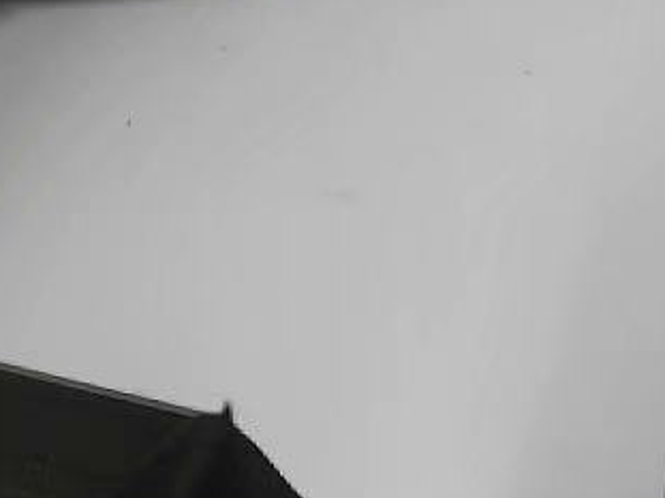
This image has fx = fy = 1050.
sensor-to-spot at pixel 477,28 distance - 398 mm
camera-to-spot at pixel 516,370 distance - 342 mm
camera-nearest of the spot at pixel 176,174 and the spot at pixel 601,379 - the spot at pixel 601,379
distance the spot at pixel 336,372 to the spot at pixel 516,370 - 61 mm
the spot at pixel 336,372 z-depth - 355 mm
